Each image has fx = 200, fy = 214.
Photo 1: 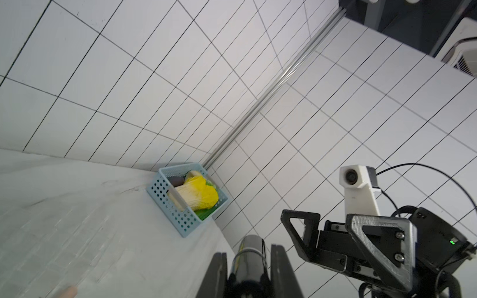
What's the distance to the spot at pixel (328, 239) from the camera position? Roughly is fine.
27 cm

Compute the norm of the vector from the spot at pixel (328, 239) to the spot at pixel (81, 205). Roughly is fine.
49 cm

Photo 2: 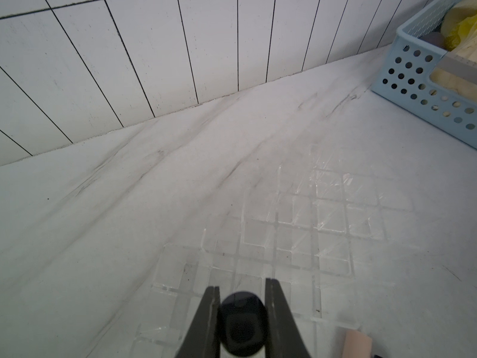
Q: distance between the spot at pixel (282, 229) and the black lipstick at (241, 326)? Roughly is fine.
15 cm

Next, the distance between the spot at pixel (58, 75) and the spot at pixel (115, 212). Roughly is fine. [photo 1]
30 cm

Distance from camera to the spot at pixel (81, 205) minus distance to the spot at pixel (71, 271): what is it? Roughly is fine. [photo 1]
9 cm

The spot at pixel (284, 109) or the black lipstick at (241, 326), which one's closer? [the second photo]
The black lipstick at (241, 326)

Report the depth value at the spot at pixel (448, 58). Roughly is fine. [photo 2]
24 cm

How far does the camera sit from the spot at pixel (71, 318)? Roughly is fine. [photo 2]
17 cm

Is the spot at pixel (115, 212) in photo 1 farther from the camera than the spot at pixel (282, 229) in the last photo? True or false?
True

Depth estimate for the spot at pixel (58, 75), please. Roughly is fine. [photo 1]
39 cm

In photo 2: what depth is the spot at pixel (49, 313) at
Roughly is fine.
17 cm

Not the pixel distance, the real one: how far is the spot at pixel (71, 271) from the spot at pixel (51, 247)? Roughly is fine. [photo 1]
5 cm

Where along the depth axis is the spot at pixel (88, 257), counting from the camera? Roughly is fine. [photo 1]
37 cm

